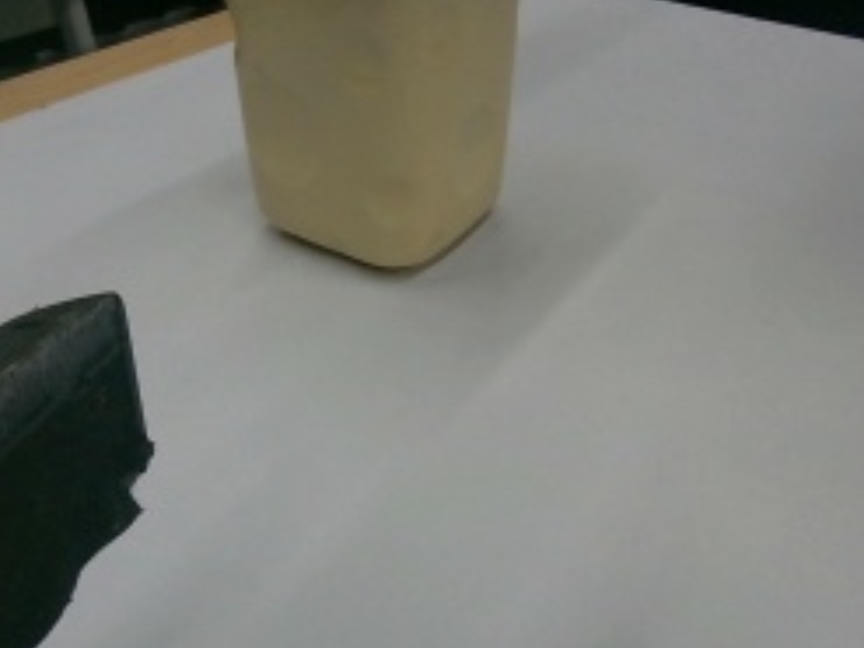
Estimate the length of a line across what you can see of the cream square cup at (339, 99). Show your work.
True size ≈ 9.6 cm
Endpoints: (243, 99), (508, 99)
Size in pixels = 508 - 243 = 265 px
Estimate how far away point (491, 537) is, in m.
0.198
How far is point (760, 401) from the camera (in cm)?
24.4
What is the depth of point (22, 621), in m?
0.067
